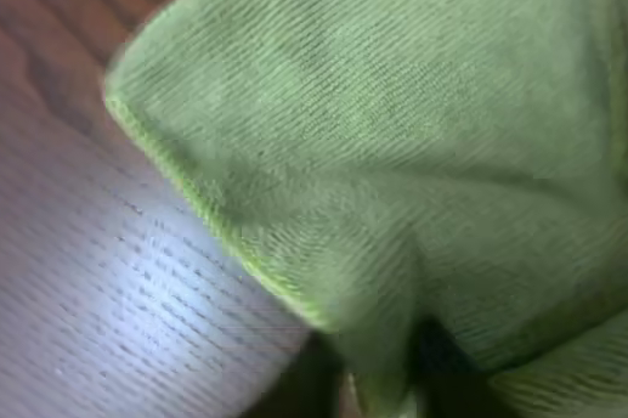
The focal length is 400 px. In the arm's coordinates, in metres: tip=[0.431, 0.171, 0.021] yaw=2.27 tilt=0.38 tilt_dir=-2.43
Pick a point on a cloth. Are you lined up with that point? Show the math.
Cloth: at (390, 167)
Going straight down, the gripper lands at: (373, 341)
Gap right in the picture: about 0.004 m
Gap up in the picture: about 0.044 m
Picture right, in the arm's axes = (cos(yaw), sin(yaw)) = (cos(2.27), sin(2.27)) = (-0.644, 0.765)
Picture up, in the arm's axes = (-sin(yaw), cos(yaw)) = (-0.765, -0.644)
Move = gap right * picture right + gap up * picture up = 0.004 * (-0.644, 0.765) + 0.044 * (-0.765, -0.644) = (-0.036, -0.025) m
Target = tip + move = (0.431, 0.171) + (-0.036, -0.025) = (0.395, 0.146) m
Distance to move = sqrt((-0.036)^2 + (-0.025)^2) = 0.044 m
Lined up (within 0.02 m)? 0.044 >= 0.02, so no
